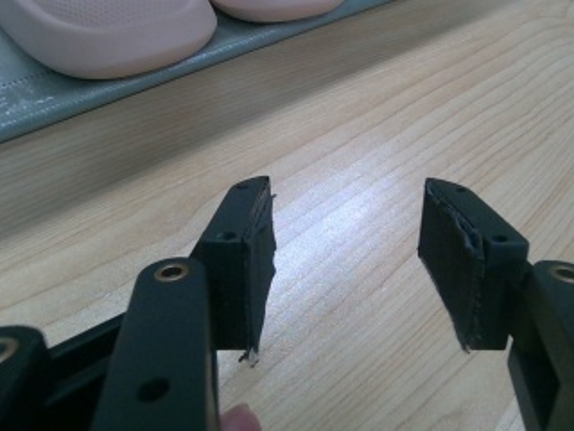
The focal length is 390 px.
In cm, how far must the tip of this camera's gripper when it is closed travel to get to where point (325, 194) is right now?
7.6

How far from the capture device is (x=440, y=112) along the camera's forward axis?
22.3 cm

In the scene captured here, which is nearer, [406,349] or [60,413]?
[60,413]

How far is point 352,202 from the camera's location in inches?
7.17

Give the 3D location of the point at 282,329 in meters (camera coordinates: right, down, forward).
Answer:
(-0.001, 0.043, 0.149)

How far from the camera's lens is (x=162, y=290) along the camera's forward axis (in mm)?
72

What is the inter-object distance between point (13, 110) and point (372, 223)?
16.4cm

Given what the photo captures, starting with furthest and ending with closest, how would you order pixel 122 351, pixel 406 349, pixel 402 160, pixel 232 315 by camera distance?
pixel 402 160 → pixel 406 349 → pixel 232 315 → pixel 122 351

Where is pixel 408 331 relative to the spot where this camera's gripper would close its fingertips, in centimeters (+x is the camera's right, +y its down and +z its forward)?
(3.4, 5.2, 4.7)

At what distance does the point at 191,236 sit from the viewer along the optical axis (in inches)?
6.44

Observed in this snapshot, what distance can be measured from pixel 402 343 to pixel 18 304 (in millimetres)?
140

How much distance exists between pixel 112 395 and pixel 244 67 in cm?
19.7

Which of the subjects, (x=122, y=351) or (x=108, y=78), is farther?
(x=108, y=78)

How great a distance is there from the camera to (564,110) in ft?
0.792

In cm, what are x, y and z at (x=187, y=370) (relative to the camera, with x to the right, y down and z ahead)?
(-1.4, 2.2, 5.5)

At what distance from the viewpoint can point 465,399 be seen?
0.142 meters

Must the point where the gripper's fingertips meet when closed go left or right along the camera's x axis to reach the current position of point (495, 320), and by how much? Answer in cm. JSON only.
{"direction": "right", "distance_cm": 2.9}

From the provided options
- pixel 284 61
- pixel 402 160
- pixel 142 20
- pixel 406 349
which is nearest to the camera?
pixel 406 349

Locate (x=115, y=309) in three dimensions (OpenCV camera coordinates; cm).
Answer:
(-6.1, 3.4, 14.6)

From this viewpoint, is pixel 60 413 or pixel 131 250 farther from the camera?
pixel 131 250

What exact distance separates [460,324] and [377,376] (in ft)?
0.229

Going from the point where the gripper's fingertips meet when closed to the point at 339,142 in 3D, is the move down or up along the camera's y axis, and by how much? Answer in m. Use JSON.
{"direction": "up", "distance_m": 0.033}

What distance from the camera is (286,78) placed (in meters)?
0.219

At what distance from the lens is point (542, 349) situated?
0.064 m

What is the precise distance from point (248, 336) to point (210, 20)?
16.7 centimetres

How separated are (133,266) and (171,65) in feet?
0.335

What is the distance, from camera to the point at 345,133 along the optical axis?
8.02 inches
